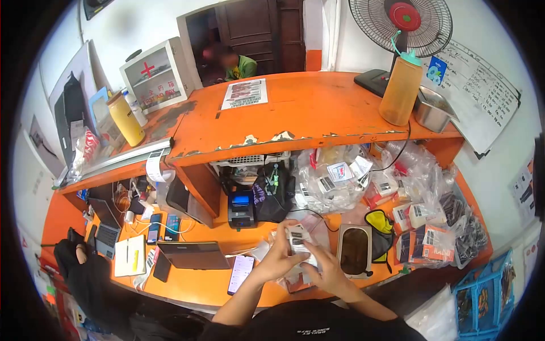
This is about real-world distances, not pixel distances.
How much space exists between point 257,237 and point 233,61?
2171mm

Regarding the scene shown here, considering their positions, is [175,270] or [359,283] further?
[175,270]

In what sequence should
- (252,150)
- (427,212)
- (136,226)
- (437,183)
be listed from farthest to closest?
(136,226)
(427,212)
(437,183)
(252,150)

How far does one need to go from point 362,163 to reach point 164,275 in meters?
0.875

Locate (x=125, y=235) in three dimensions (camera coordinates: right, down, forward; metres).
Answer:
(-0.893, 0.334, 0.651)

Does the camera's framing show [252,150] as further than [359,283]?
No

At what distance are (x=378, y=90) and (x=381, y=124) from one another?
17.8cm

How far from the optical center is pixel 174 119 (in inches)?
19.78

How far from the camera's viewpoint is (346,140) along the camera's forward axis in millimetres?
407

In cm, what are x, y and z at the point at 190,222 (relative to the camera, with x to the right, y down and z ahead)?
(-41.0, 20.5, 69.4)

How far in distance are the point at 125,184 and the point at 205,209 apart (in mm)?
808

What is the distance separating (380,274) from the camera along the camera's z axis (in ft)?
1.594

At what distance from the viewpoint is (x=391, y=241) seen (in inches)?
21.68

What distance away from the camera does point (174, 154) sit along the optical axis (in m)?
0.395

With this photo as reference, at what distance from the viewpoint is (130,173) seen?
1.308ft

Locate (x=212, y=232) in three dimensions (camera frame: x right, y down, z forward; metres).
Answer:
(-0.301, 0.238, 0.692)

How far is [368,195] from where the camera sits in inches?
26.31

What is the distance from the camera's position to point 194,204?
571 mm

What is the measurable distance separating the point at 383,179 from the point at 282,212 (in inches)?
16.96

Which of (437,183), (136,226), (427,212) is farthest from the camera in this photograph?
(136,226)

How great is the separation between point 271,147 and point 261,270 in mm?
266

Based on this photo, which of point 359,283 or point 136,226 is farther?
point 136,226

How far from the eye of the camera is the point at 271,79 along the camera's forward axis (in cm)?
61.6
